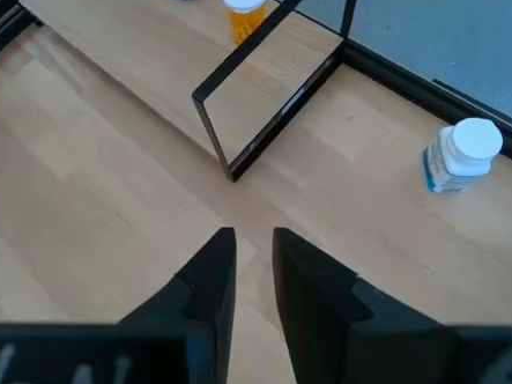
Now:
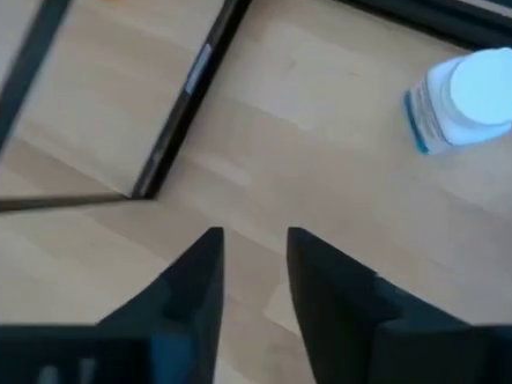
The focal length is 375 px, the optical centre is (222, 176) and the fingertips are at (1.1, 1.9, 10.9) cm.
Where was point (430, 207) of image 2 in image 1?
[432, 231]
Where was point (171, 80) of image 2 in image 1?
[274, 103]
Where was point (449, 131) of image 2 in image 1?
[449, 165]
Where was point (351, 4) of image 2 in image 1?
[395, 90]
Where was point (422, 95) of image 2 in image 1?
[435, 145]
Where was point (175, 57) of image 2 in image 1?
[279, 90]
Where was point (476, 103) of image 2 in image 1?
[468, 144]
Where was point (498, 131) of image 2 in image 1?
[482, 170]
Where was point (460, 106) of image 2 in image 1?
[457, 143]
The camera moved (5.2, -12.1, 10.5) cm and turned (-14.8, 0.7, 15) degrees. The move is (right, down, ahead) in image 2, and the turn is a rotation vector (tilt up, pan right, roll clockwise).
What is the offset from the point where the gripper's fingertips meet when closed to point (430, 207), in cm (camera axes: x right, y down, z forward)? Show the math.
In image 1: (432, 231)
Lens distortion: small
Without the rotation = (432, 231) rotated by (14.8, -0.7, -15) degrees = (423, 78)
Shift in y = 78 - 207 = -129 px
Pixels from centre = 78 - 176 = -98 px
Depth = (focal length * move down - pixels from centre * move ahead) / shift = (375 * (-12.1) - (-98) * 10.5) / (-129) = (-4537.5 - (-1029)) / (-129) = -3508.5 / (-129) = 27.2 cm
Right of the camera ≈ 15.3 cm
Down from the camera ≈ 2.3 cm
Offset = (right, down, depth) - fingertips = (15.3, 2.3, 27.2) - (1.1, 1.9, 10.9) = (14.2, 0.4, 16.3) cm
Between the fingers? no
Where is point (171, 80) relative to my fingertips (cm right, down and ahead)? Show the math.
In image 1: (274, 103)
Lens distortion: small
Without the rotation = (274, 103) rotated by (14.8, -0.7, -15) degrees = (238, -16)
Shift in y = -16 - 80 = -96 px
Pixels from centre = -16 - 176 = -192 px
Depth = (focal length * move down - pixels from centre * move ahead) / shift = (375 * (-12.1) - (-192) * 10.5) / (-96) = (-4537.5 - (-2016)) / (-96) = -2521.5 / (-96) = 26.3 cm
Right of the camera = (x - centre x) * depth / focal length = (171 - 222) * 26.3 / 375 = -3.6 cm
Down from the camera = (y - centre y) * depth / focal length = (80 - 176) * 26.3 / 375 = -6.7 cm
Offset = (right, down, depth) - fingertips = (-3.6, -6.7, 26.3) - (1.1, 1.9, 10.9) = (-4.7, -8.6, 15.4) cm
Between the fingers? no
